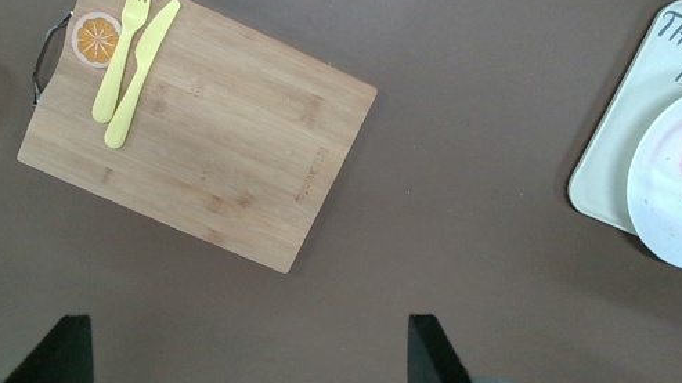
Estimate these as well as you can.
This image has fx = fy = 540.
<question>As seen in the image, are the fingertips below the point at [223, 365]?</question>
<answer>No.</answer>
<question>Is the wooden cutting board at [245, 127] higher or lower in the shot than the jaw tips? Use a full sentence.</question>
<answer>In the shot, the wooden cutting board at [245, 127] appears higher than the jaw tips.</answer>
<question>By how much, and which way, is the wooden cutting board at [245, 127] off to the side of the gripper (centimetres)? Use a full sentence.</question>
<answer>The horizontal offset in the image from the tool tip to the wooden cutting board at [245, 127] is 3.4 centimetres to the left.</answer>
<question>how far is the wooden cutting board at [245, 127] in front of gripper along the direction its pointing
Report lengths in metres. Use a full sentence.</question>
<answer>Along the gripper's pointing direction, the wooden cutting board at [245, 127] lies ahead of the fingertips by 0.425 metres.</answer>
